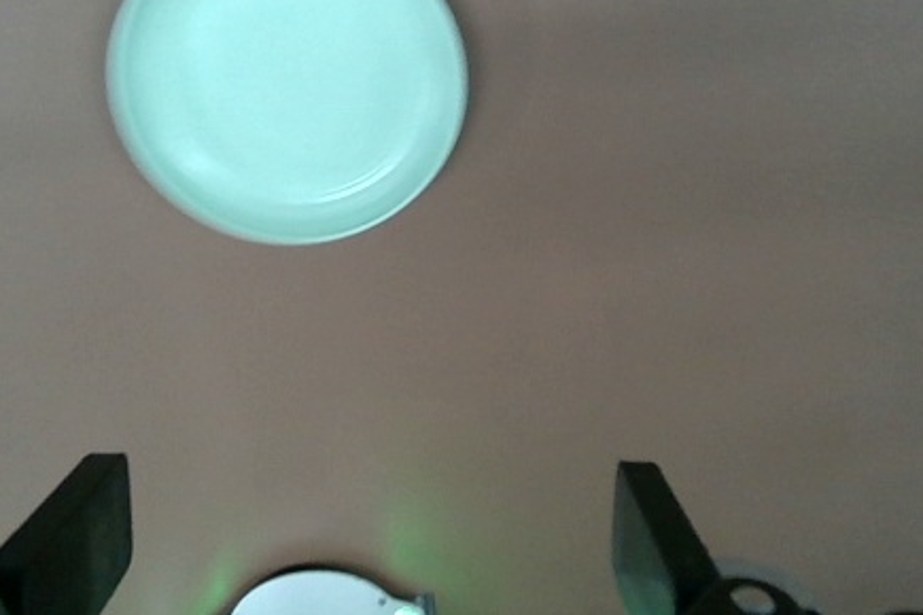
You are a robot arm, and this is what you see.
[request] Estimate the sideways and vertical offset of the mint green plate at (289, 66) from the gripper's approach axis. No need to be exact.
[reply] Left: 0.07 metres, up: 0.11 metres.
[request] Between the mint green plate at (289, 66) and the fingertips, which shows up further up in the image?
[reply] The mint green plate at (289, 66).
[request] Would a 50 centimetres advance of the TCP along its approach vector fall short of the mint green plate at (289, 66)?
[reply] No.
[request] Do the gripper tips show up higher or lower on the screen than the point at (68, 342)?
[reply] Lower.
